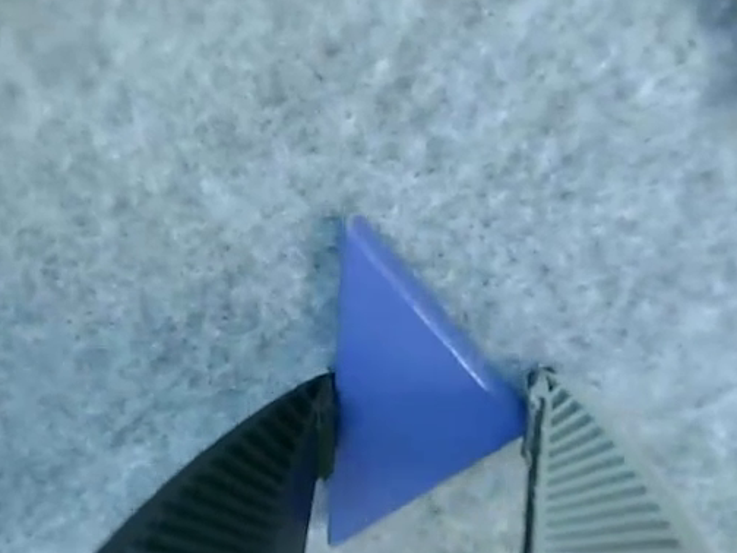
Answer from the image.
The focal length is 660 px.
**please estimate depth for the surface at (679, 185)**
0.100 m

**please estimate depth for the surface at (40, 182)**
0.105 m

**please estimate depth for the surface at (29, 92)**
0.099 m

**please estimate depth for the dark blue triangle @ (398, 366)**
0.110 m

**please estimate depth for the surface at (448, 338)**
0.107 m

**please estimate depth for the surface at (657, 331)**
0.111 m

